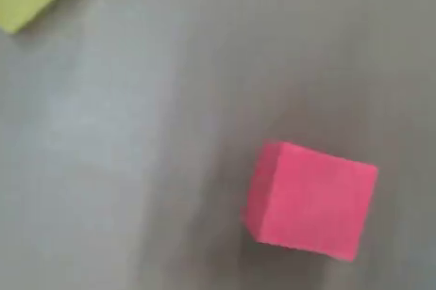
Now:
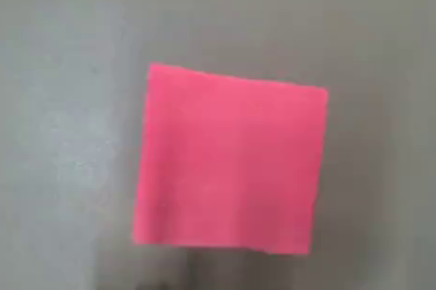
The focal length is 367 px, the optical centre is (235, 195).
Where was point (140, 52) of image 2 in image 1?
[254, 114]
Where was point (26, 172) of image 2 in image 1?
[171, 182]
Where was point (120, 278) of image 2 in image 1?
[217, 258]
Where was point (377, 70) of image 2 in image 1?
[403, 143]
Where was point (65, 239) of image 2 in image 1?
[187, 229]
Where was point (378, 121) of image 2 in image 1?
[398, 177]
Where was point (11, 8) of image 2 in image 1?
[180, 77]
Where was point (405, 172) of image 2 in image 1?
[410, 213]
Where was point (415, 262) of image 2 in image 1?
[408, 273]
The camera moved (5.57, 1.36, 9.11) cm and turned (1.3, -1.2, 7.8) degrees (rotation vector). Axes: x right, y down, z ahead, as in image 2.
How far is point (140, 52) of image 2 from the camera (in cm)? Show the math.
Same point in image 1: (254, 114)
Lens distortion: small
Without the rotation = (254, 114) rotated by (-1.3, 1.2, -7.8) degrees = (251, 120)
Disparity in x = 251 − 140 = 111 px
Pixels from centre = 251 − 235 = 16 px
Depth = (focal length × move right − pixels from centre × move ahead) / disparity = (367 × 5.57 − 16 × 9.11) / 111 = (2044.19 − 145.76) / 111 = 1898.43 / 111 = 17.1 cm
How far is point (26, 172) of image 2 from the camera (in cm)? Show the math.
Same point in image 1: (171, 182)
Lens distortion: small
Without the rotation = (171, 182) rotated by (-1.3, 1.2, -7.8) degrees = (178, 199)
Disparity in x = 178 − 26 = 152 px
Pixels from centre = 178 − 235 = -57 px
Depth = (focal length × move right − pixels from centre × move ahead) / disparity = (367 × 5.57 − (-57) × 9.11) / 152 = (2044.19 − (-519.27)) / 152 = 2563.46 / 152 = 16.9 cm
